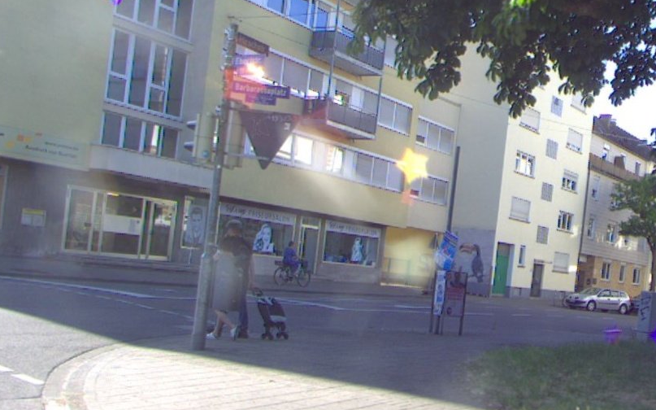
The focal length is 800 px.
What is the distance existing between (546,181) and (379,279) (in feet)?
47.6

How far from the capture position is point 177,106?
3470 centimetres

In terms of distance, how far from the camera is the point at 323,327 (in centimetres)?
1661

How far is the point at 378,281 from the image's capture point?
44.5 metres

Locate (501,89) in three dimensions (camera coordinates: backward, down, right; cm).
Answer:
(-1162, -164, 253)

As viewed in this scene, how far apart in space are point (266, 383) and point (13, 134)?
2251cm

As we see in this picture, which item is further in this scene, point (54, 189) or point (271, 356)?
point (54, 189)

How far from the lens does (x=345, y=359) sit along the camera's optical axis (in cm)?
1045

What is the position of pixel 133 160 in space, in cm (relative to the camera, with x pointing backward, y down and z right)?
(-3057, -142, -656)

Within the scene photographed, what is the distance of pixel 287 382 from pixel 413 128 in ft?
120

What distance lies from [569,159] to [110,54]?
3253cm

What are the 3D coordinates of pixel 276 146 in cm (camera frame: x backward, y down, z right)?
(-1100, -72, -62)

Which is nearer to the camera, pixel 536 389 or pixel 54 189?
pixel 536 389

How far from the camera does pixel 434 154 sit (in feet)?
157

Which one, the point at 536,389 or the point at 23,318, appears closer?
the point at 536,389

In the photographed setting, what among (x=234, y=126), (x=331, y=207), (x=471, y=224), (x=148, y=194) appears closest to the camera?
(x=234, y=126)

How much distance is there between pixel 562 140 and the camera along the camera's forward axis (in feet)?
173

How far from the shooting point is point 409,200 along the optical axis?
1822 inches

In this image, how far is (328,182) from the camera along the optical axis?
129 feet

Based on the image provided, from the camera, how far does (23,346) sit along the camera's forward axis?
10.0 metres

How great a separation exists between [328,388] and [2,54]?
2319cm

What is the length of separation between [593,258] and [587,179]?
6240mm

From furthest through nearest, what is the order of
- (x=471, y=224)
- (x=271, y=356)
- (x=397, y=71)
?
(x=471, y=224) > (x=397, y=71) > (x=271, y=356)
